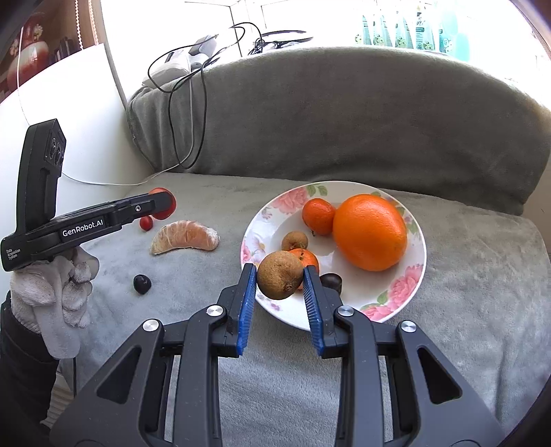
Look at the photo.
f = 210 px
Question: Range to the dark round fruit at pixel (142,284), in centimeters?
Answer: 21.4 cm

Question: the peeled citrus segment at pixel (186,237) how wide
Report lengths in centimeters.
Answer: 3.8 cm

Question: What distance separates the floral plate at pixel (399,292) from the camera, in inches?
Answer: 5.7 in

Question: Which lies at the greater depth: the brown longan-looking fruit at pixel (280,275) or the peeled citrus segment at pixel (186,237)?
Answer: the peeled citrus segment

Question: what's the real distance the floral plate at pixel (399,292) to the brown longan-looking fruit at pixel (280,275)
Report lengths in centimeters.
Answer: 10.9 cm

